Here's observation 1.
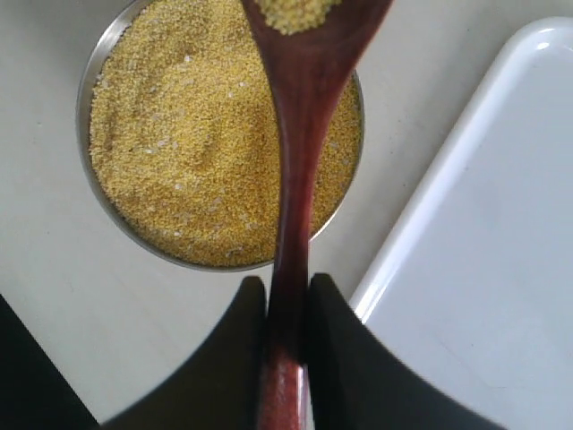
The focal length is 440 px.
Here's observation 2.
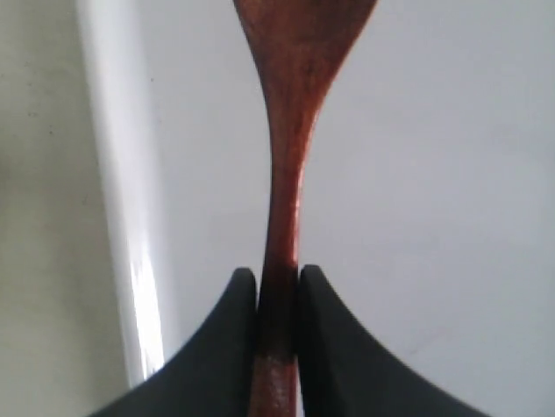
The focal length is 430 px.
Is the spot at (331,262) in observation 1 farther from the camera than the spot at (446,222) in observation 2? Yes
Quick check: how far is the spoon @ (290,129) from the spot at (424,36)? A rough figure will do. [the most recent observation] ~8cm
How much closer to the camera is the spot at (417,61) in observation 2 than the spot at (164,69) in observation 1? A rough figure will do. 8cm
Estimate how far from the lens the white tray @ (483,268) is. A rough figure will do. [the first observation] ~28cm
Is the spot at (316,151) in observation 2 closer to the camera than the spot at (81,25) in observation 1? Yes
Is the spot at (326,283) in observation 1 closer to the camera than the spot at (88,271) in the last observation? Yes
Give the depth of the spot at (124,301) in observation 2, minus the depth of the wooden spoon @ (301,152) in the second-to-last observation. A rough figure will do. 7cm
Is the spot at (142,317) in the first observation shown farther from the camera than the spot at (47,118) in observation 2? Yes
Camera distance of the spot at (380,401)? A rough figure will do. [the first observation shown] ~7cm
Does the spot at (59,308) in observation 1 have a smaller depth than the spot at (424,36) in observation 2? No
